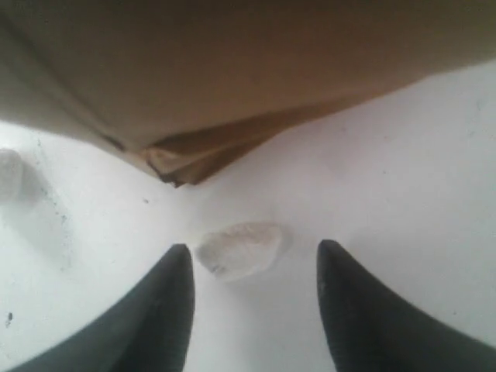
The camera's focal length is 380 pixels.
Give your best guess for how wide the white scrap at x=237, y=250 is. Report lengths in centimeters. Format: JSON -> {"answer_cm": 1.9}
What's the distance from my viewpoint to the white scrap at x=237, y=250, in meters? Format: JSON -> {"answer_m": 0.138}
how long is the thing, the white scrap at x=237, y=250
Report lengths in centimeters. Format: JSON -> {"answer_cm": 3.4}
